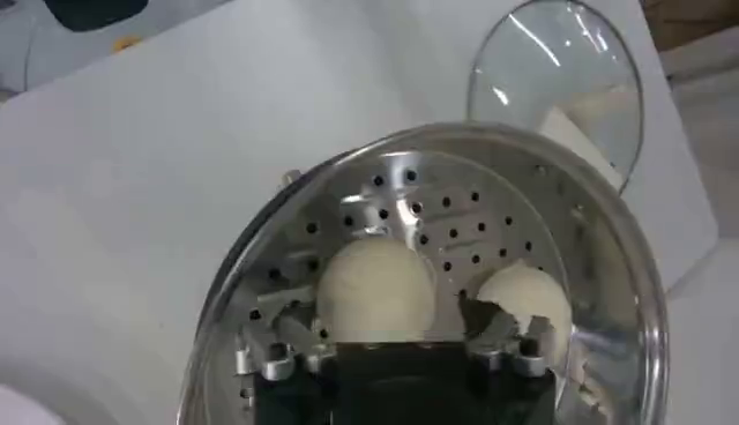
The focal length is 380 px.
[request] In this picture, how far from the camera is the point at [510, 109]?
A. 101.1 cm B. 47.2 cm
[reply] B
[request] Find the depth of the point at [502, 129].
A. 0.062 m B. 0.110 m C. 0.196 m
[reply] C
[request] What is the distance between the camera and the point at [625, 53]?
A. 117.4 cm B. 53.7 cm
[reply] B
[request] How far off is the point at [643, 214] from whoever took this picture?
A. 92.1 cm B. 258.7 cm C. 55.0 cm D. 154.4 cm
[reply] C
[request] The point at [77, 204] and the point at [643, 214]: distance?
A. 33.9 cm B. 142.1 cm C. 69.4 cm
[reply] C
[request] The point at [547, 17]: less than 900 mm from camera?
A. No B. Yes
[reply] B
